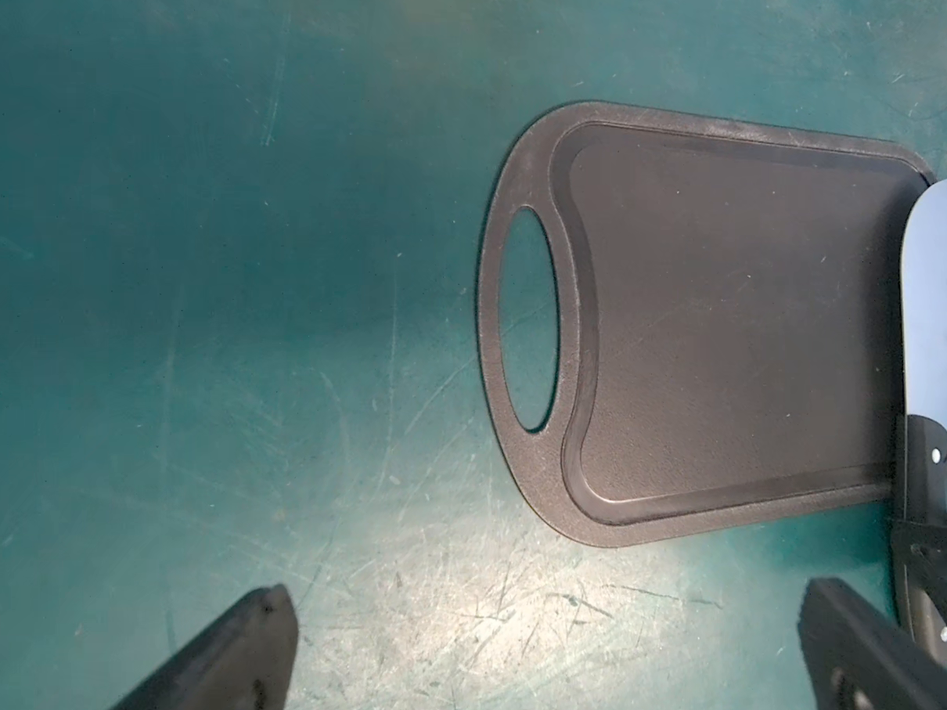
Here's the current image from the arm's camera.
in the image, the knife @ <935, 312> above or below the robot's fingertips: above
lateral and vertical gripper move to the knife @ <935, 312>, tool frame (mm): 236 to the right; 74 down
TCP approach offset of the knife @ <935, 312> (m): 0.217
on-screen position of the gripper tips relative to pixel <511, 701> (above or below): above
